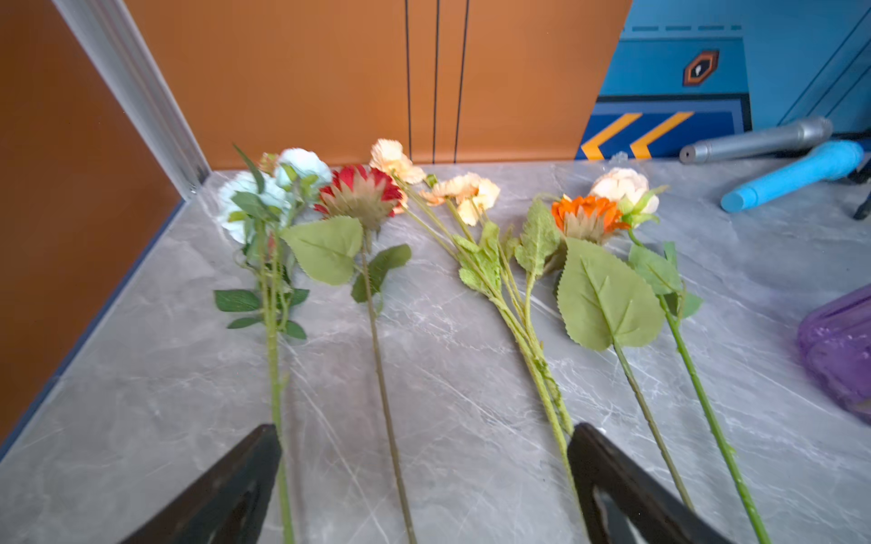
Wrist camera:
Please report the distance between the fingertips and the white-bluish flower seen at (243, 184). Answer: It measures 0.310 m.
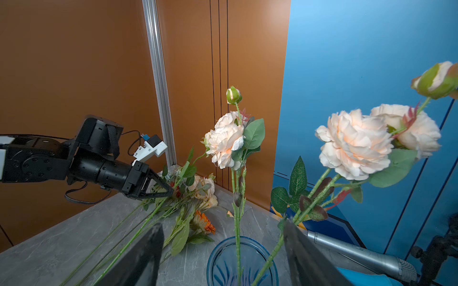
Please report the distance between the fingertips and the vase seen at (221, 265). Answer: It measures 0.210 m.
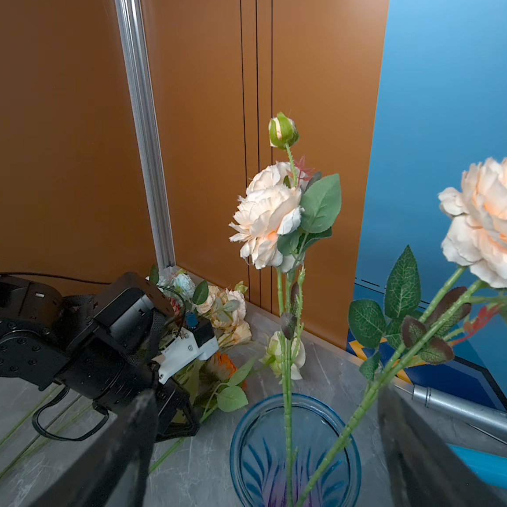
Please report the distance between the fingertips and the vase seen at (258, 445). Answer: It measures 0.199 m.
